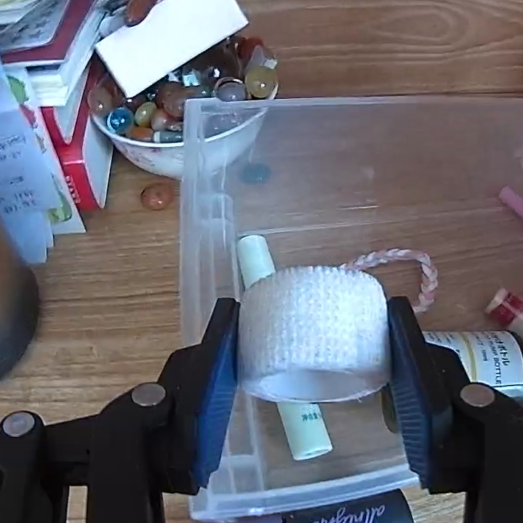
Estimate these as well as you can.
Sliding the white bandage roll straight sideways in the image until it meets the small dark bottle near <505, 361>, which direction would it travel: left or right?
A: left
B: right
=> B
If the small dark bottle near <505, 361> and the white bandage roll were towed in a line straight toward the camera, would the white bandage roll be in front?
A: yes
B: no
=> A
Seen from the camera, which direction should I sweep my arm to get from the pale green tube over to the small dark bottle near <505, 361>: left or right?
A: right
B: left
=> A
